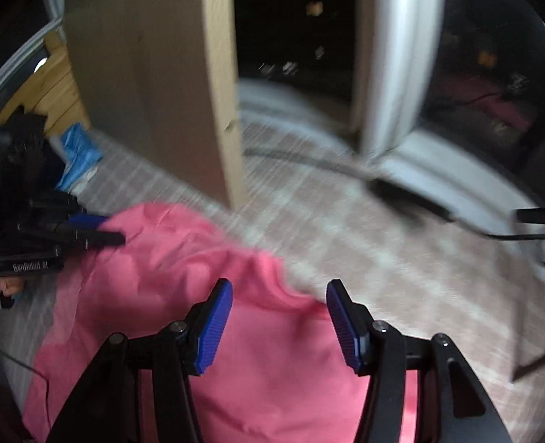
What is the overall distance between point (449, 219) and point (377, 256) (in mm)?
69

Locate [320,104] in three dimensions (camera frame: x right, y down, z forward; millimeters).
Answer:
(60, -149, 252)

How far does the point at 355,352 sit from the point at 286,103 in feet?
0.930

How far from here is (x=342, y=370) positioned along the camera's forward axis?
116 millimetres

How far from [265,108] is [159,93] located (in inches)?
6.01

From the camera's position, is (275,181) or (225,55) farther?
(275,181)

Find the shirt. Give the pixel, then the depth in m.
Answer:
(260,364), 0.125 m

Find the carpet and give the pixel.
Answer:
(405, 274)

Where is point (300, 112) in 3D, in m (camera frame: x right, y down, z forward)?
(0.034, -0.136, 0.255)

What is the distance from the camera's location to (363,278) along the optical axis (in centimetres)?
15.8

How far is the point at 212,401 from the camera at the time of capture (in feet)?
0.367

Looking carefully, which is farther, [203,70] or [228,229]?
[228,229]

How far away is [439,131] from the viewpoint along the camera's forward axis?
0.203 m

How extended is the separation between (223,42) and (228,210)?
0.471 feet

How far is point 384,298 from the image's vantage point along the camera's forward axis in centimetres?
14.7

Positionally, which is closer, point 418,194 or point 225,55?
point 225,55

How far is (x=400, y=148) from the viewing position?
20.0cm

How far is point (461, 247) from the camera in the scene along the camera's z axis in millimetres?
150

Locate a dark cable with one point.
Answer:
(350,169)

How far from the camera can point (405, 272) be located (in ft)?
0.501
